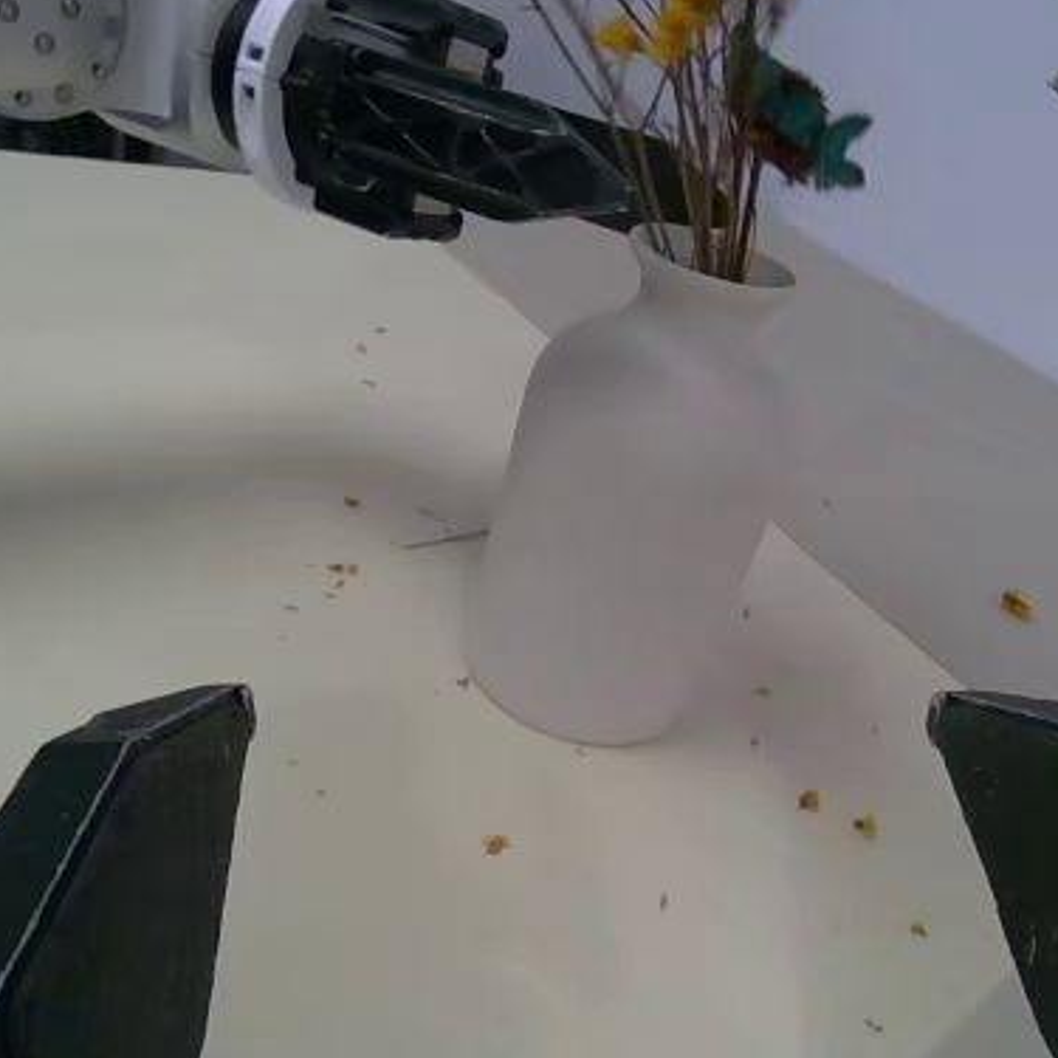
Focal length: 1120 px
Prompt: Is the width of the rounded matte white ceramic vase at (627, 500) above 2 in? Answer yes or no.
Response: Yes

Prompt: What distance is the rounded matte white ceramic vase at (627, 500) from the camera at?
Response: It's roughly 11.4 in from the lens.

